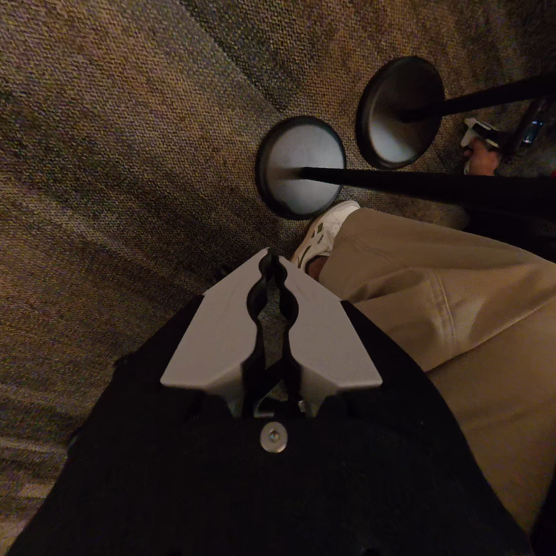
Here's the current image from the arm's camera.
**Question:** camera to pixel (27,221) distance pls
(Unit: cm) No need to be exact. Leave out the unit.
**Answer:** 50

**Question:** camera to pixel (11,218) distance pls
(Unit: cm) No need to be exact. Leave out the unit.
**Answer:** 49

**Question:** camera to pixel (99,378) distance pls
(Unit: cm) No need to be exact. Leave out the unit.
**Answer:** 71

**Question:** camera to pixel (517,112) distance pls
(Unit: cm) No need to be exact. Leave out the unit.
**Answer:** 71

